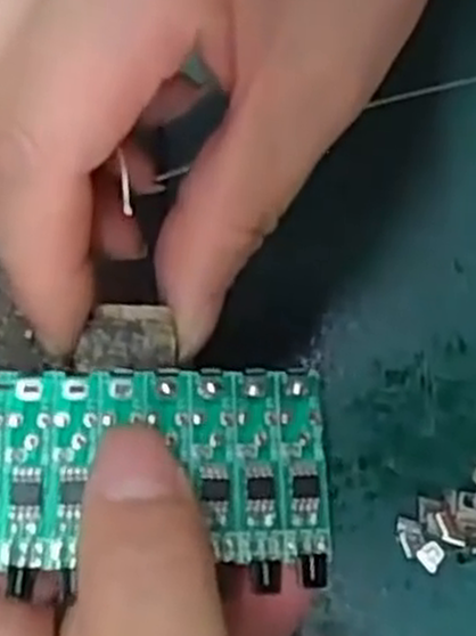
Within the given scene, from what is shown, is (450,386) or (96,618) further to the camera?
(450,386)

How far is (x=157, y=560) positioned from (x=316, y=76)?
8.3 cm

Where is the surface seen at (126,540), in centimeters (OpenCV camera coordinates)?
(-1.7, 3.3, 14.1)

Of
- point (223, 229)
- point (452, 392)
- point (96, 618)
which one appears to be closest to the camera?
point (96, 618)

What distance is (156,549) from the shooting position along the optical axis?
0.457ft

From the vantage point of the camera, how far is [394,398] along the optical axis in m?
0.220

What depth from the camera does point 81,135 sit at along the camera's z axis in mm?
136

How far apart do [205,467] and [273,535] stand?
0.053 ft

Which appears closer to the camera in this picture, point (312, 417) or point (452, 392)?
point (312, 417)

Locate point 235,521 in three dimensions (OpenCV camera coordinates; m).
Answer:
(-0.001, 0.034, 0.163)

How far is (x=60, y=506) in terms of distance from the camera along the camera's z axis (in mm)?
158

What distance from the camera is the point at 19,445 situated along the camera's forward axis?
0.159 m

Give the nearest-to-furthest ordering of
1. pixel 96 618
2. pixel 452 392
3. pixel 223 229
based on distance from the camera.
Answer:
pixel 96 618 → pixel 223 229 → pixel 452 392

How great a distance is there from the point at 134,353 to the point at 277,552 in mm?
42

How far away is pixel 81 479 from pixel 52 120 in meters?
0.063

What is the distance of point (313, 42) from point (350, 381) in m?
0.094

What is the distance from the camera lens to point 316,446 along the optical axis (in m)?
0.168

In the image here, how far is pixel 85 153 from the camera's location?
5.41 inches

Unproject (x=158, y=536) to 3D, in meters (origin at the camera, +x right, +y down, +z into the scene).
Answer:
(-0.012, 0.032, 0.141)

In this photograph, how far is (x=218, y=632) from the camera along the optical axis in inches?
5.25

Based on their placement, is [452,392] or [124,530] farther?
[452,392]

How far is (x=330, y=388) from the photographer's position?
0.221 meters
